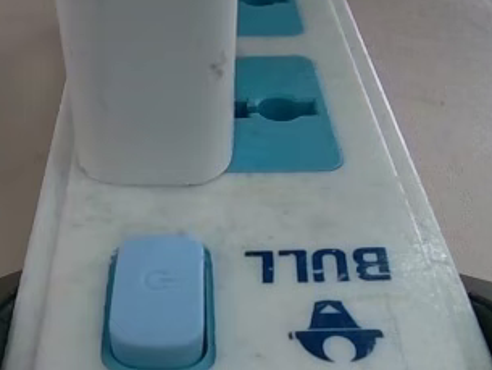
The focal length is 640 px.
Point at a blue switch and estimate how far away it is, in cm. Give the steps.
Pixel: (157, 320)
Endpoints: (108, 304), (207, 304)
Apparent size = 207 - 108 = 99 px
Physical size ≈ 1.1 cm
Distance from the camera = focal length × physical size / apparent size = 640 × 1.1 / 99 = 7.1 cm
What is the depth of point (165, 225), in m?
0.088
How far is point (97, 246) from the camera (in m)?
0.085
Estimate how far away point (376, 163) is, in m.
0.096
